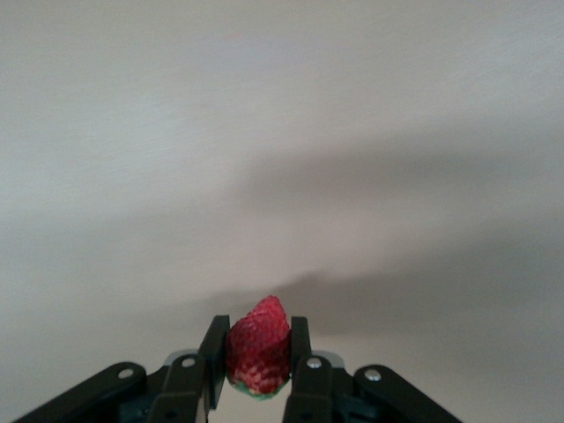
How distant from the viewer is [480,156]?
0.167m

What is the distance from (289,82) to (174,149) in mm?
68

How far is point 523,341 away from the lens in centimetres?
18.4

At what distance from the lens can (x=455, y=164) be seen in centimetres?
16.8

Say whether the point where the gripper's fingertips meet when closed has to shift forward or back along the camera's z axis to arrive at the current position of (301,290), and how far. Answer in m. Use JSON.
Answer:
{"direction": "forward", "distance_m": 0.023}

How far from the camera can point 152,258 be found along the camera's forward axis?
0.190 meters

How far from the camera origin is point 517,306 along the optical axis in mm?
180

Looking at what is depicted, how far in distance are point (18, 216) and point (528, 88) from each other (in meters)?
0.274

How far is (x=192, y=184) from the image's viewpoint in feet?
0.591

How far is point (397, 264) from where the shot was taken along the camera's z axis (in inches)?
7.10

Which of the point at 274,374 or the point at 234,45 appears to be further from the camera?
the point at 234,45

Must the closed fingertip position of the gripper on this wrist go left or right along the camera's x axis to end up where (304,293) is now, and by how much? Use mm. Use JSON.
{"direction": "right", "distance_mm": 22}

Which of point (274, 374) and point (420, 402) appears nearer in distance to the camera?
point (420, 402)

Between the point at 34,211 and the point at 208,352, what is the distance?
139 mm

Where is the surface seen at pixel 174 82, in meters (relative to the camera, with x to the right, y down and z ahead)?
(-0.055, -0.066, 0.170)

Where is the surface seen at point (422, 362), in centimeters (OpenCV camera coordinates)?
(7.8, 8.4, 19.0)

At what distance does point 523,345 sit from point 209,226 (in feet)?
0.600

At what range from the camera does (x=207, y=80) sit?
16.9 cm

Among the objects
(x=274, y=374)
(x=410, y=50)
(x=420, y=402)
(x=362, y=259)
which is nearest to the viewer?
(x=420, y=402)

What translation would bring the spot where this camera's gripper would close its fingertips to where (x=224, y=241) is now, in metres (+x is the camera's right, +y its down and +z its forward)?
(-0.022, -0.045, 0.021)

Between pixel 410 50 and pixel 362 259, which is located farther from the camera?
pixel 362 259

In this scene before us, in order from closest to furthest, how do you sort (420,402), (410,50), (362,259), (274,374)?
(420,402) < (274,374) < (410,50) < (362,259)

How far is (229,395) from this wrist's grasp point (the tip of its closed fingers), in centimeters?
6.6

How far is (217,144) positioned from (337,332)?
12.2 cm

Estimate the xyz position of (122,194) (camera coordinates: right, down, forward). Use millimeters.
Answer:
(-88, -10, 184)

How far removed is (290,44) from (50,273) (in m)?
0.184

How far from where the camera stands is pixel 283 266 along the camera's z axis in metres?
0.185
